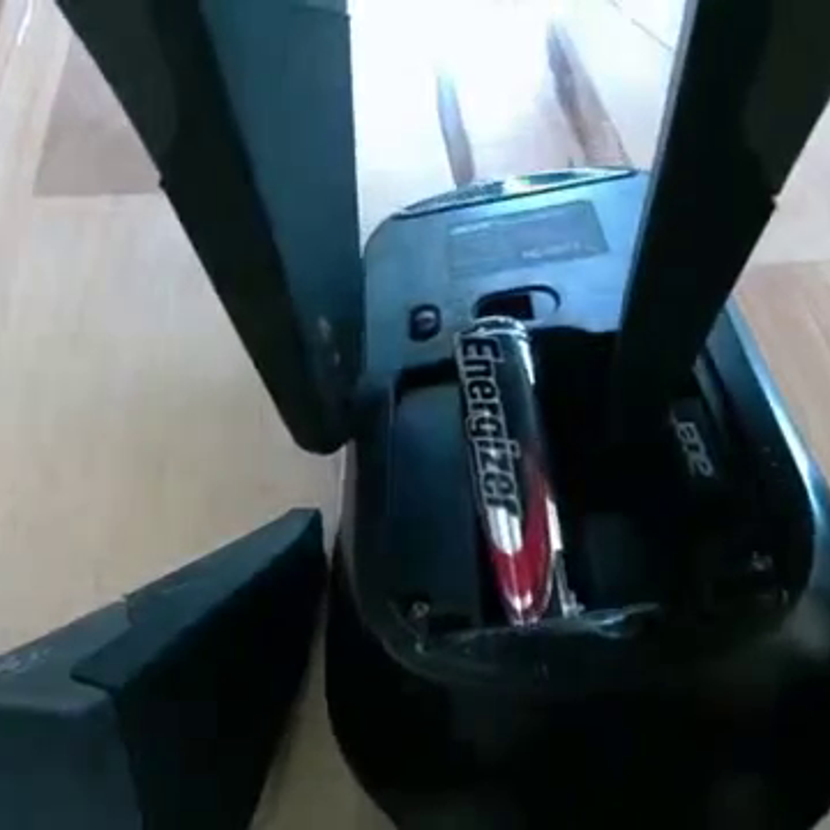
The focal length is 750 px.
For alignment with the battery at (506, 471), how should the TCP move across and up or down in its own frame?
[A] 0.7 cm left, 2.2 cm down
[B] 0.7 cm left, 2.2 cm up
[B]
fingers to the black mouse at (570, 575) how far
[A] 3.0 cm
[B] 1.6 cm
[A]
